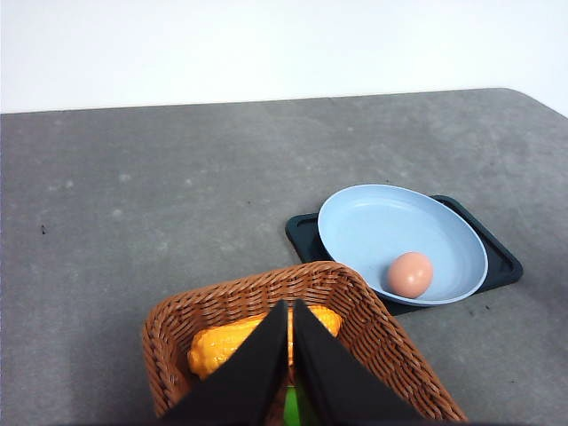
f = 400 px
Assuming x increases rightward, does the basket seen at (371, 335) have a larger x-coordinate than the image's centre pixel? Yes.
If someone looks at a mirrored copy of this photo, which side, left or right, should they search for the basket seen at (371, 335)? Left.
